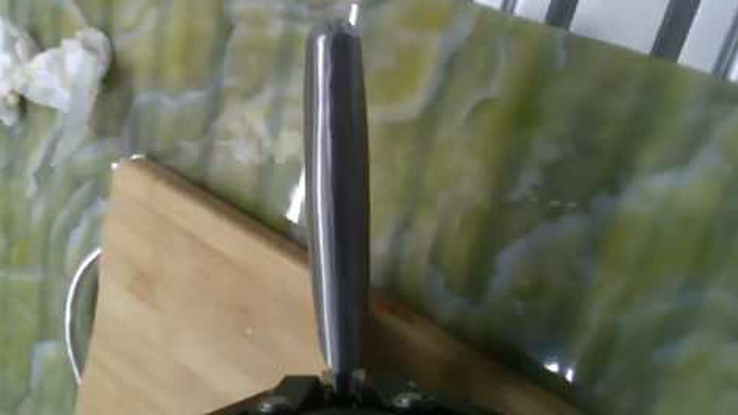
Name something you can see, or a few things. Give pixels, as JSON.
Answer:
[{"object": "handle", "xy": [337, 195]}]

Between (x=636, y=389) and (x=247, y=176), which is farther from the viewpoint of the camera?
(x=247, y=176)

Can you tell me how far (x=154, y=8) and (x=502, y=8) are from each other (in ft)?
0.62

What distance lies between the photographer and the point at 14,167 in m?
0.46

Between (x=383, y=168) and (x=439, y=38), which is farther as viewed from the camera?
(x=383, y=168)

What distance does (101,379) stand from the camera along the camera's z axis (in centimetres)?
44.8

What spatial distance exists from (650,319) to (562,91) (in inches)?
3.91

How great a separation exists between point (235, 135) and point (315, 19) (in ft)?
0.26

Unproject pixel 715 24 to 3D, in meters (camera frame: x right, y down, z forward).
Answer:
(0.122, -0.065, 0.254)

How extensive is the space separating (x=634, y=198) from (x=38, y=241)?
37.6 cm

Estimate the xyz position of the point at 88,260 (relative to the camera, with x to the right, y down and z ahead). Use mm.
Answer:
(-175, 33, 443)

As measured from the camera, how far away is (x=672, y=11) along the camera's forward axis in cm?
25.9

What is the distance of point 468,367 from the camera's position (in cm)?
31.8

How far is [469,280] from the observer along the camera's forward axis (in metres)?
0.33

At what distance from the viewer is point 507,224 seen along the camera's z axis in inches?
12.26

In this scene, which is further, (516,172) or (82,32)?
(82,32)

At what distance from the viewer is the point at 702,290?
28.1 centimetres

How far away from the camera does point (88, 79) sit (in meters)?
0.38
